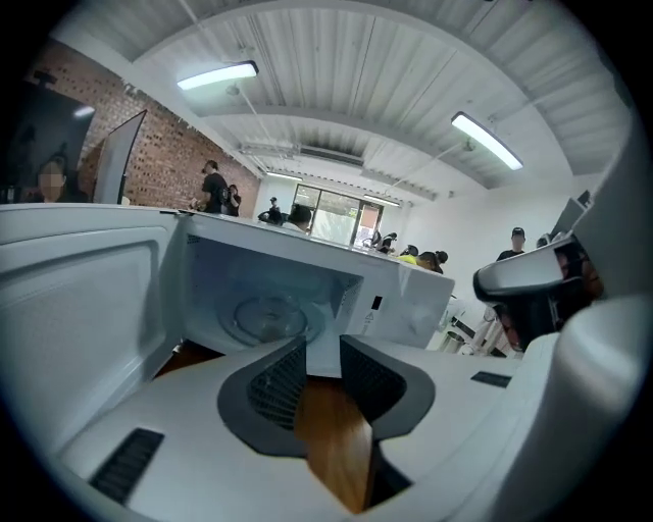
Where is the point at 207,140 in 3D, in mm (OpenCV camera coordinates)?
(-2479, -2524, 2281)

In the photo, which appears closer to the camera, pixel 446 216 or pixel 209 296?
pixel 209 296

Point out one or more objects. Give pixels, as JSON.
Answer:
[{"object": "bare glass turntable", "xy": [268, 314]}]

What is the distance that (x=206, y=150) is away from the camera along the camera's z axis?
2.38 m

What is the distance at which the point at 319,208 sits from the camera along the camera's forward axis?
489.8 centimetres

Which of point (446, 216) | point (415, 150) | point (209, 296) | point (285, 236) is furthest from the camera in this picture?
point (446, 216)

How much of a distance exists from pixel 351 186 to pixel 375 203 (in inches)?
38.95

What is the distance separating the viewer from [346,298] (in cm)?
27.6

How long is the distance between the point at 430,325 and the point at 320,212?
16.373 ft

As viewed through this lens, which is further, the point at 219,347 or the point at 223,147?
the point at 223,147

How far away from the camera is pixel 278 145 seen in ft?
10.77

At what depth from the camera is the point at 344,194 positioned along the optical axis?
481.4 cm

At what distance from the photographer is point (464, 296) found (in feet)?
8.08

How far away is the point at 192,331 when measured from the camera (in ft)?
0.71

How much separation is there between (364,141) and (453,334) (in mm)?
3509

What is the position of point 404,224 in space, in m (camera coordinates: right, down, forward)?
(2.738, -1.193, 4.898)

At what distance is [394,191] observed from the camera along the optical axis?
4385 millimetres

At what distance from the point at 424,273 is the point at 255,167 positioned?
5664 mm
